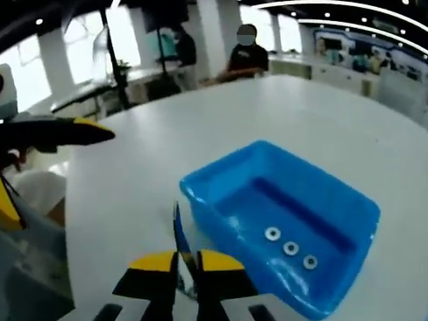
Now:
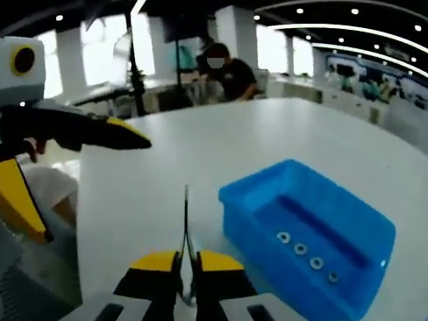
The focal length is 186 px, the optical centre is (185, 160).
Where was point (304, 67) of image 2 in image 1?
[292, 43]
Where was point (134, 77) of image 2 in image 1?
[116, 72]
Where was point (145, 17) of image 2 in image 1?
[125, 10]
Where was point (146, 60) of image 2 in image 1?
[130, 51]
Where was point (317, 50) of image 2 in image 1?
[303, 26]
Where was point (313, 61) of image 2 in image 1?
[300, 37]
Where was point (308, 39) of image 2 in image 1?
[293, 15]
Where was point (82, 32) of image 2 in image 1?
[63, 32]
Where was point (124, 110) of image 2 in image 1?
[111, 105]
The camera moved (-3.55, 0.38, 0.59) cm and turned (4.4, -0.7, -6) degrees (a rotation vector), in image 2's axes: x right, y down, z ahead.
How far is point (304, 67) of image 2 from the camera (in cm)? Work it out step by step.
Match in image 1: (292, 43)
Lens distortion: too large to triangulate
Estimated depth ≈ 465.2 cm
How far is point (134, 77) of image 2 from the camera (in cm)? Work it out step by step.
Match in image 1: (116, 72)
Lens distortion: too large to triangulate
Estimated depth ≈ 77.1 cm
